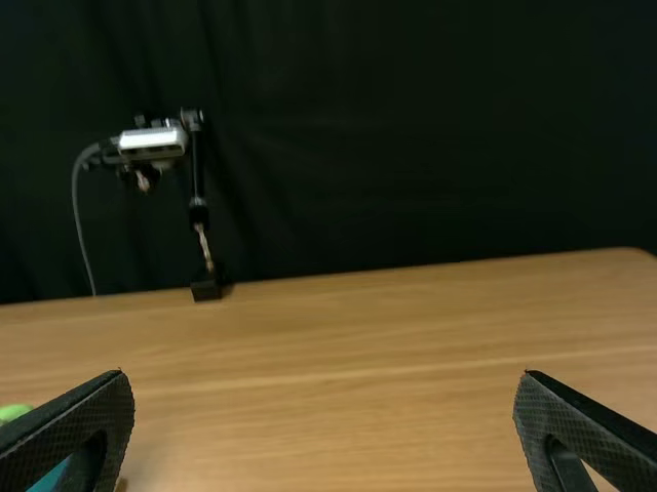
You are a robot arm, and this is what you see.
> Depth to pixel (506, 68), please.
61.3 cm
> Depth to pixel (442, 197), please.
70.6 cm
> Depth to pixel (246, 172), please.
72.4 cm
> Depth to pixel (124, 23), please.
63.2 cm
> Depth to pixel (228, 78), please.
66.0 cm
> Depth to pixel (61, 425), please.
7.0 cm
